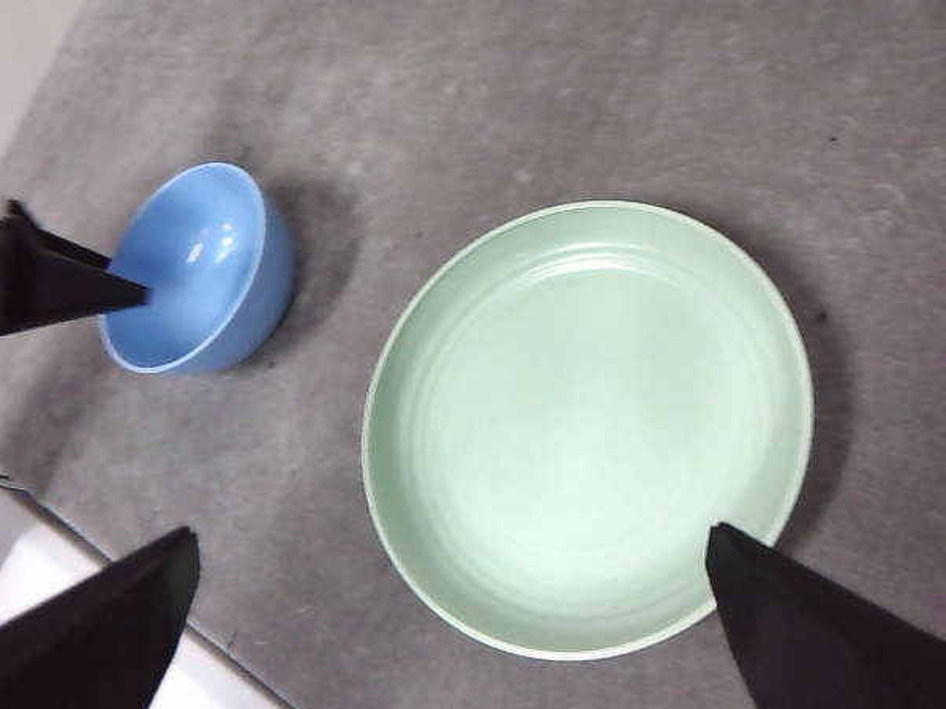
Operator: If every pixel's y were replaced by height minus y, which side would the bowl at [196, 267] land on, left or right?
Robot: left
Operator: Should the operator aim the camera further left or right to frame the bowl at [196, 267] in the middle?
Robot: left
